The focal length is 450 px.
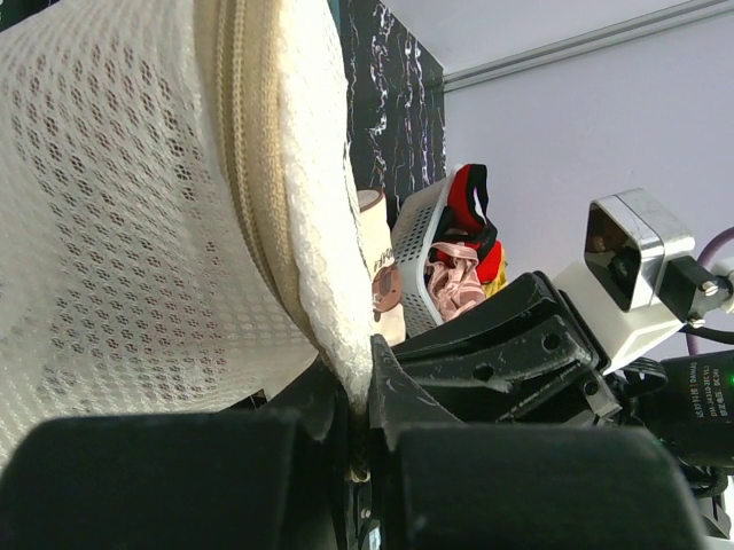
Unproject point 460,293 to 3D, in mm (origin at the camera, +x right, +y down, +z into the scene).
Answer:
(141, 22, 687)

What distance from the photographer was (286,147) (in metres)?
0.084

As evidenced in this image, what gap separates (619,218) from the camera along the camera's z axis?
18.9cm

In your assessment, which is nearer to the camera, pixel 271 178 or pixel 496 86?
pixel 271 178

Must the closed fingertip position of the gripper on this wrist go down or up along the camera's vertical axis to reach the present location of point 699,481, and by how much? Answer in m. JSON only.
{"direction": "down", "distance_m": 0.095}

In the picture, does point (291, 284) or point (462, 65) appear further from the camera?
point (462, 65)

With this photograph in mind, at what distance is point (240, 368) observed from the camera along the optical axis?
0.532 ft

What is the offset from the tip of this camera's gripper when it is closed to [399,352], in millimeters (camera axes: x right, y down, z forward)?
(17, 16, 70)

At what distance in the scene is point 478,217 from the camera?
2.043ft

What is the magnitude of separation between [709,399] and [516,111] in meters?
0.826

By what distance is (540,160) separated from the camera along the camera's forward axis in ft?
2.908

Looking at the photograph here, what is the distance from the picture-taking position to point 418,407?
3.31 inches

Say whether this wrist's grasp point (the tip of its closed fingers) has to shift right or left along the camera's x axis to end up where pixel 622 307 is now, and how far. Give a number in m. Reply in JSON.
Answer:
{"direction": "right", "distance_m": 0.114}

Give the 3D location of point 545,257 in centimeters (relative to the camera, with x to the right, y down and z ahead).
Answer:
(34.7, -4.3, 87.6)

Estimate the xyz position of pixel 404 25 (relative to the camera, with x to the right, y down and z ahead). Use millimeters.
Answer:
(65, -461, 807)

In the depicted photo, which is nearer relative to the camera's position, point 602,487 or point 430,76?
point 602,487

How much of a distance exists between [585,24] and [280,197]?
954 millimetres

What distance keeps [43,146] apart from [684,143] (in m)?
0.921

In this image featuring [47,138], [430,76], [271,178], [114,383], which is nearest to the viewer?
[271,178]

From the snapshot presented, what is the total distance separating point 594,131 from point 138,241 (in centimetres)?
90.3

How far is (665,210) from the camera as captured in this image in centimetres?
18.6

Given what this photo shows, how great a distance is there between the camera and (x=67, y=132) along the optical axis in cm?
11.6

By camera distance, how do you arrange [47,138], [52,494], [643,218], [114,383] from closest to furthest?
[52,494]
[47,138]
[114,383]
[643,218]

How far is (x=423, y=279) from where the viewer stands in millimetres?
647

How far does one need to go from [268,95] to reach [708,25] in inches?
38.24

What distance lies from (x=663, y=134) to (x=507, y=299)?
764 mm

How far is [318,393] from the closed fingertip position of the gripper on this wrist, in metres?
0.061
